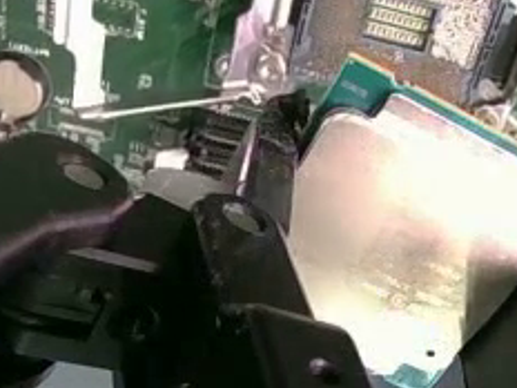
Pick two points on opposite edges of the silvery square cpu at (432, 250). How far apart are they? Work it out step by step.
Real span ≈ 4.1 cm
Edges: (294, 173), (510, 294)
Span in pixels = √((510 - 294)² + (294 - 173)²) = 248 px
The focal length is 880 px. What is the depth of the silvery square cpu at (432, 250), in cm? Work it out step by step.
Depth = focal length × real span / span in pixels = 880 × 4.1 / 248 = 14.5 cm
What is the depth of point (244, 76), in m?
0.271
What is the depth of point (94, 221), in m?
0.102
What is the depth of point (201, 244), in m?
0.108
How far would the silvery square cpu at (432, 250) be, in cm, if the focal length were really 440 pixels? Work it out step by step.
Depth = focal length × real span / span in pixels = 440 × 4.1 / 248 = 7.3 cm
